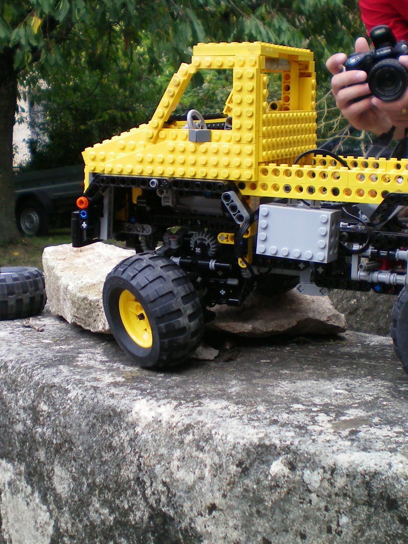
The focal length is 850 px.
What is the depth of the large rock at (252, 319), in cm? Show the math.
Edge pixels: (45, 291), (330, 300)
Real size ~ 24.3 cm
Size in pixels = sqrt((330 - 45)**2 + (300 - 291)**2) = 285 px
Distance from the camera = focal length * real size / size in pixels = 850 * 24.3 / 285 = 72.5 cm
